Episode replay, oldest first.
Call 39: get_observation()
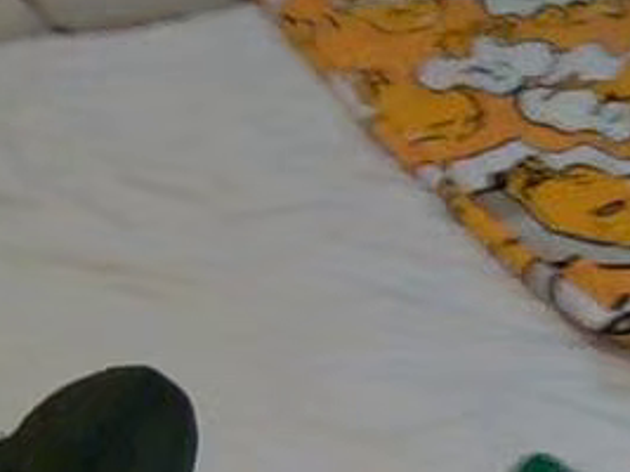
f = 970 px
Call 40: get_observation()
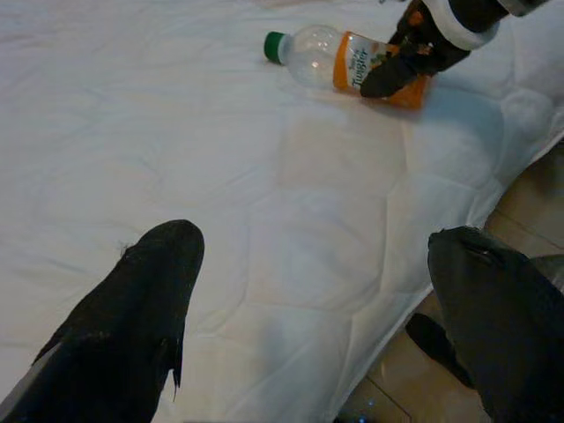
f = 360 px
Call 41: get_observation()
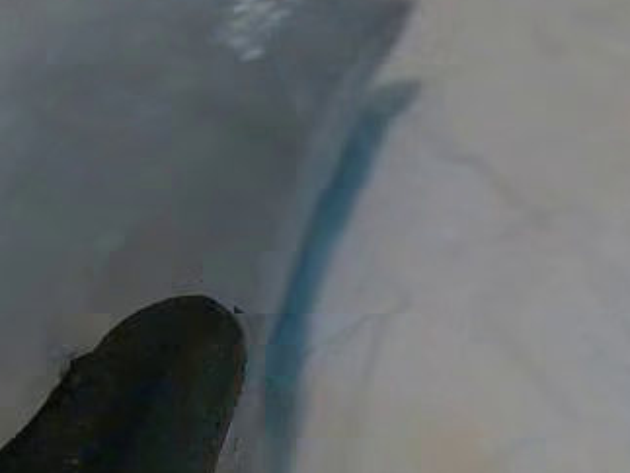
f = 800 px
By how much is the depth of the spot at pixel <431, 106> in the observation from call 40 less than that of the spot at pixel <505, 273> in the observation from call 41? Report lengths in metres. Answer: 0.069 m
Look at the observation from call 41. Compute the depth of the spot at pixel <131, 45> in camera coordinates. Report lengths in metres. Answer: ~0.391 m
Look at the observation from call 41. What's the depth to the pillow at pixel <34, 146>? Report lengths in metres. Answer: ~0.339 m
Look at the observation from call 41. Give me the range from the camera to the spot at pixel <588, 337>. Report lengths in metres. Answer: ~0.382 m
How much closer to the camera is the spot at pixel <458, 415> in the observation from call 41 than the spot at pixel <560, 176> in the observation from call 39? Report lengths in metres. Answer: 0.345 m
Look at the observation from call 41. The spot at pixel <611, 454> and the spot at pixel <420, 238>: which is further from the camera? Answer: The spot at pixel <420, 238>
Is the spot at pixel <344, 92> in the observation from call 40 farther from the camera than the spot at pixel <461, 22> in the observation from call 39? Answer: No
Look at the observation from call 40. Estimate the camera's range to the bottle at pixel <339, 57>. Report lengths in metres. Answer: ~0.348 m
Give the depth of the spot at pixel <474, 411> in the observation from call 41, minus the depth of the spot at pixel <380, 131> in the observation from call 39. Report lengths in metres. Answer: -0.471 m
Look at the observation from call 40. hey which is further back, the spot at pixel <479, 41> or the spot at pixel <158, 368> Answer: The spot at pixel <479, 41>
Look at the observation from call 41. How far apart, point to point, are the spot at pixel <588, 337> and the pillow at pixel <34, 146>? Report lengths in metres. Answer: ~0.261 m
